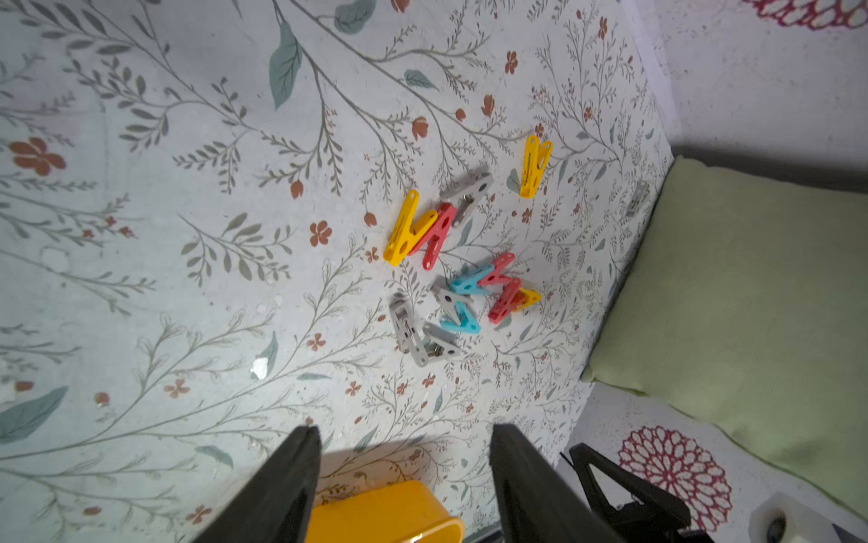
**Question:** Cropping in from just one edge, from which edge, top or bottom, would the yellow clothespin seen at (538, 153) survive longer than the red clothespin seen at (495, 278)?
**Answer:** Bottom

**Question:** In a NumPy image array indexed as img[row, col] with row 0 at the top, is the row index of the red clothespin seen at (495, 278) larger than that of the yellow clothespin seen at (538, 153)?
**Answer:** Yes

